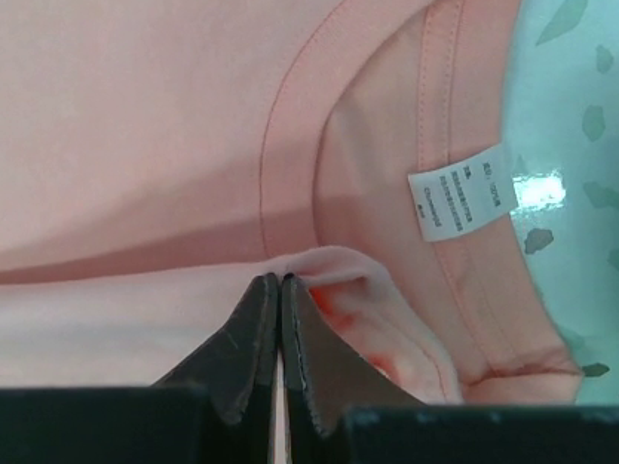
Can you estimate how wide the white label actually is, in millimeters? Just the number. 34
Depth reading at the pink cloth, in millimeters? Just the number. 218
